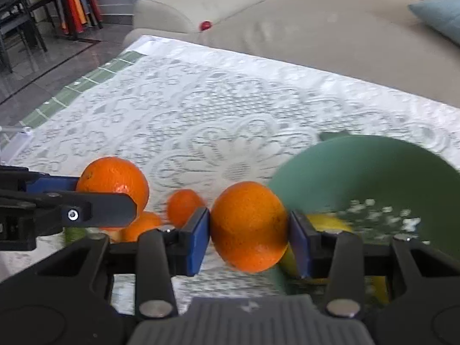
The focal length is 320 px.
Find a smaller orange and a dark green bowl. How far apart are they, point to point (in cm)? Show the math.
Smaller orange: at (183, 202), depth ≈ 32.7 cm
Dark green bowl: at (384, 185), depth ≈ 31.1 cm
Offset across the image ≈ 21.1 cm
Depth offset = 32.7 - 31.1 = 1.6 cm
Distance = sqrt(offset across the image^2 + depth offset^2) = sqrt(21.1^2 + 1.6^2) = 21.2 cm
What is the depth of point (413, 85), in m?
0.52
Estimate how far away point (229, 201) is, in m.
0.14
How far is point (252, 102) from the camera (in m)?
0.52
